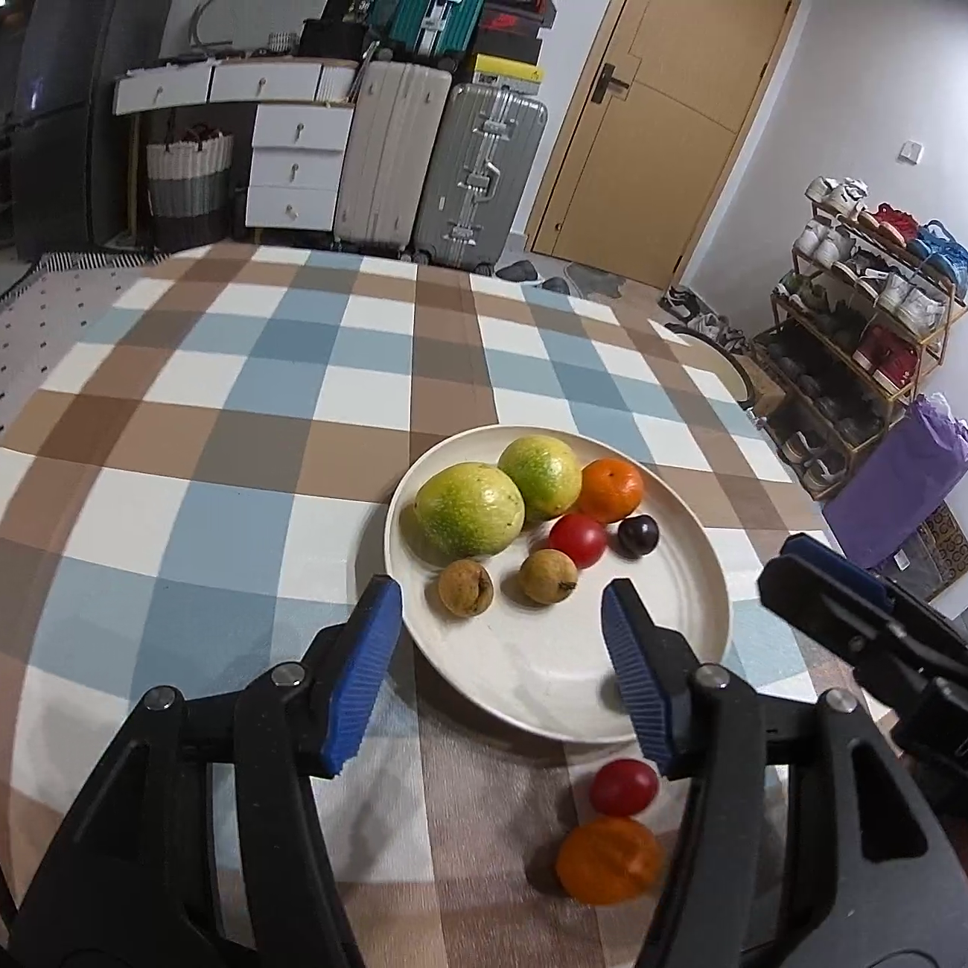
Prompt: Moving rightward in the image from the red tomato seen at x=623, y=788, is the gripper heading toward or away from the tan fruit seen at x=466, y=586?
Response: away from

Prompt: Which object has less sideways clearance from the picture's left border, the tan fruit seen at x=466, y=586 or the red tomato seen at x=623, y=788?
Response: the tan fruit

